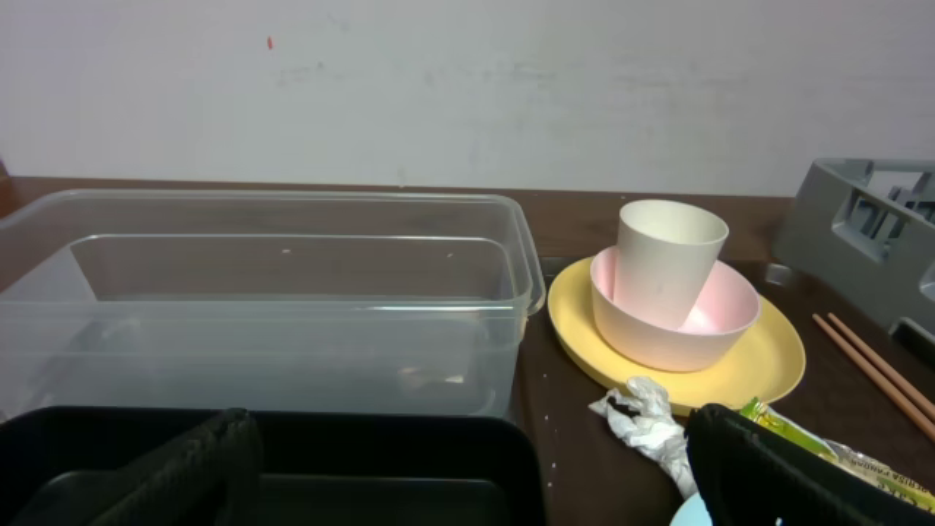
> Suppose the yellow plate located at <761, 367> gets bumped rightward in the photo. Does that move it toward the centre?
no
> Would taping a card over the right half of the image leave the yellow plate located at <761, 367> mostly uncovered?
no
